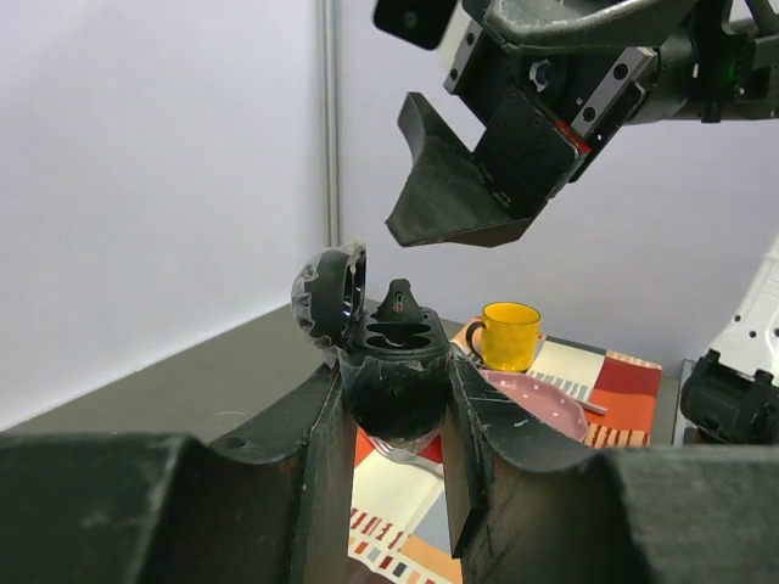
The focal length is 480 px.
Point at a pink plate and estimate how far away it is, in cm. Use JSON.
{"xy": [537, 396], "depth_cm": 65.5}
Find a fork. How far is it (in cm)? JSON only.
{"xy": [429, 465], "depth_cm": 53.4}
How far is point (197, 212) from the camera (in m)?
0.791
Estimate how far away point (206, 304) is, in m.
0.841
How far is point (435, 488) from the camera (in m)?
0.507
